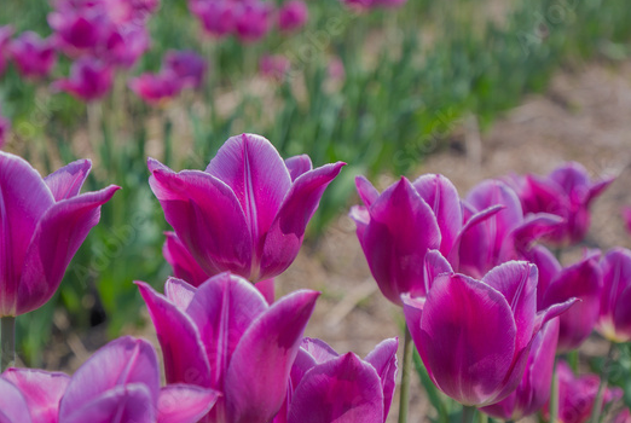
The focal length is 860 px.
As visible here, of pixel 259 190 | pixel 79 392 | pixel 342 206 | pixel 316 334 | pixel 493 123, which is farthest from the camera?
pixel 493 123

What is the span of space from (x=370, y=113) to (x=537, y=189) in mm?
2771

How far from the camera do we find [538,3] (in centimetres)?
665

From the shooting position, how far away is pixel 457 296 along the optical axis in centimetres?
81

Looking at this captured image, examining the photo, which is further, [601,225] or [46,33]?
[46,33]

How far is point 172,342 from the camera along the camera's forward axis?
0.70 m

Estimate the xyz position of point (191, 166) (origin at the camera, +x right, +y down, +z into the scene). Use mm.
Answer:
(-450, -164, 3102)

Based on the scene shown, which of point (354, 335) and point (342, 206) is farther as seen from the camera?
point (342, 206)

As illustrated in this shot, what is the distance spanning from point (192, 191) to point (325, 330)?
2156 mm

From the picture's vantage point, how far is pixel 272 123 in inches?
147

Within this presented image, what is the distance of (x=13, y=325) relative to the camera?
2.68ft

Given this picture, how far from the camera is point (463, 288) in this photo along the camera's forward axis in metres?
0.80

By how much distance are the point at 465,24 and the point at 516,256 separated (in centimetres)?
509

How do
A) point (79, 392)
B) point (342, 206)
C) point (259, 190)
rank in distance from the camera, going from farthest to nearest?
1. point (342, 206)
2. point (259, 190)
3. point (79, 392)

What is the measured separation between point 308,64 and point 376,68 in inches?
16.6

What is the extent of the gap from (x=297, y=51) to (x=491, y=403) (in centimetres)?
464

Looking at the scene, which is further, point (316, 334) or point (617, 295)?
point (316, 334)

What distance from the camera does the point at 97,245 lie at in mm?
2605

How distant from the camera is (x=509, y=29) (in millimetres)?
5626

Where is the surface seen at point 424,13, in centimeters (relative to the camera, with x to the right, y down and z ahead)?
(98, -179, 791)

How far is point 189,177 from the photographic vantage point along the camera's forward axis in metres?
0.80

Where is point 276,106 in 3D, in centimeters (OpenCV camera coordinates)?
(-20, -54, 443)

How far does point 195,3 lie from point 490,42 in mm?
2389
